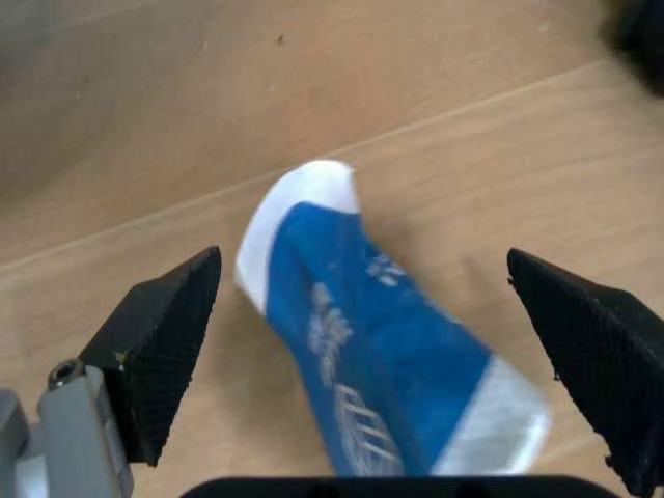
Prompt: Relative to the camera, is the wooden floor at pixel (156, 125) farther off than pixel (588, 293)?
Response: Yes.

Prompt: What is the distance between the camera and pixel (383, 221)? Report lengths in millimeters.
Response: About 194 mm.

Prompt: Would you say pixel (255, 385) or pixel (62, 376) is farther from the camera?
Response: Pixel (255, 385).

